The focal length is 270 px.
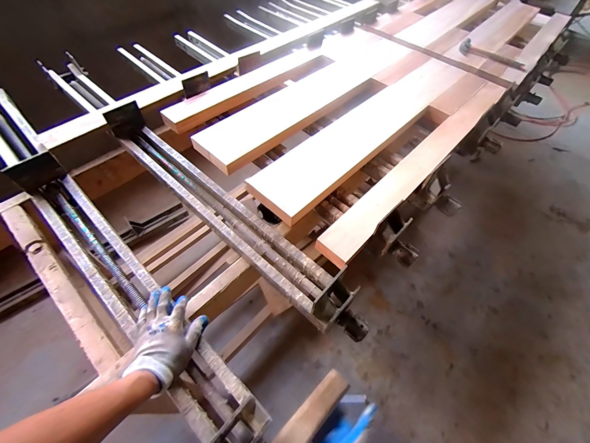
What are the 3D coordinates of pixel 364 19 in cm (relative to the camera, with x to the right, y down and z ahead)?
(36.6, -106.7, 144.8)

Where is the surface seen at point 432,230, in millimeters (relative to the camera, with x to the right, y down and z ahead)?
(833, 56, 1663)

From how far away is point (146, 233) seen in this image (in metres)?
1.68

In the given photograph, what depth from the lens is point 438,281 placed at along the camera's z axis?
1518 mm

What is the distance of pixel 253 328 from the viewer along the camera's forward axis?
1.19 m

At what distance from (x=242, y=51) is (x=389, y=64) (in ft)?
2.12

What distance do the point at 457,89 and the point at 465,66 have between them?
0.733ft

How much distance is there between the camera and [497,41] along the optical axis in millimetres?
1344

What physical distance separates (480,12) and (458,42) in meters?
0.53

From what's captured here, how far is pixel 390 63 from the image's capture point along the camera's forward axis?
47.99 inches

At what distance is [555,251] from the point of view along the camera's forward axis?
5.264 feet

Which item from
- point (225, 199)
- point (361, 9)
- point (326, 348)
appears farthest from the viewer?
point (361, 9)

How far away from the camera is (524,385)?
3.916 feet

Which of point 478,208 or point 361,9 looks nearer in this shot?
point 361,9

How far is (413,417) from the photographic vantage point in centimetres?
115.0

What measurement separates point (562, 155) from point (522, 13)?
1.11m

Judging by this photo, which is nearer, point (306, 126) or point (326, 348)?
point (306, 126)

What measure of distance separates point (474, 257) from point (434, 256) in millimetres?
200

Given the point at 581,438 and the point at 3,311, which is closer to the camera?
the point at 581,438

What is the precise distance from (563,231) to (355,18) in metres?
1.75

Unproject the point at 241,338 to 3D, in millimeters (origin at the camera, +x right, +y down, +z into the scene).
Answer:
(-226, 494, 1162)

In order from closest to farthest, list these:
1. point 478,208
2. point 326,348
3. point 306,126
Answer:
point 306,126 < point 326,348 < point 478,208

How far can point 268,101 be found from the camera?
101.4cm
